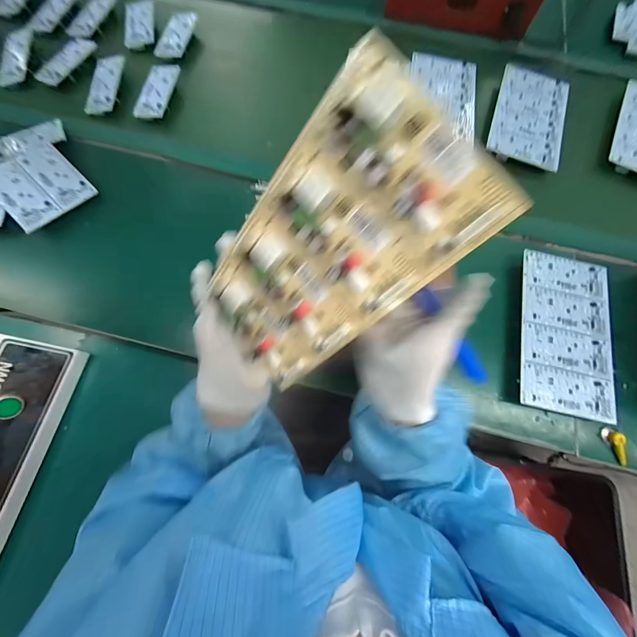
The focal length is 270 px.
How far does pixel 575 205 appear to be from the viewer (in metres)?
0.594

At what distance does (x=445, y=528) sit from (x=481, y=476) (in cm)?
7.9

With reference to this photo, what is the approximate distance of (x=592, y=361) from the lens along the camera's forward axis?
1.207 feet

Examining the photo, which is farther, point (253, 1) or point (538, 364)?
point (253, 1)

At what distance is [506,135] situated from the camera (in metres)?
0.462

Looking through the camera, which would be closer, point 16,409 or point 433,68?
point 16,409

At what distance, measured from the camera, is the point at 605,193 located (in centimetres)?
53.6

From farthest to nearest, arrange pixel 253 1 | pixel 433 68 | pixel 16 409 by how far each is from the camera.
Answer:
pixel 253 1
pixel 433 68
pixel 16 409

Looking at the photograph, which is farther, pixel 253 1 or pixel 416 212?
pixel 253 1

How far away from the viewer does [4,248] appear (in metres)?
0.448

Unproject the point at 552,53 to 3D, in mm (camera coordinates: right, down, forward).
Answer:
(442, -502, 520)

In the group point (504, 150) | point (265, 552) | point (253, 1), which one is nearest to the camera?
point (265, 552)

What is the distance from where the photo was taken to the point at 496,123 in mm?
465

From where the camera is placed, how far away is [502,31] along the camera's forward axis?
1.799 ft

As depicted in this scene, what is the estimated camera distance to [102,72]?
1.600 feet

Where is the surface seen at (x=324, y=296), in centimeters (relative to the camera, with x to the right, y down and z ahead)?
(0.4, -1.6, 20.6)

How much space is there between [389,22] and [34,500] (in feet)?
3.384

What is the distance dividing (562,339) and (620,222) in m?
0.374

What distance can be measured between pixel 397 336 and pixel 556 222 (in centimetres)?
68.8

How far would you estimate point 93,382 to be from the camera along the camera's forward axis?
17.09 inches

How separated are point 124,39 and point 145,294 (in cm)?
49.5

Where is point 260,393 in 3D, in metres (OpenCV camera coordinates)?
(-0.056, 0.072, 0.265)

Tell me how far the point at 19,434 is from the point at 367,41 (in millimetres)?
556
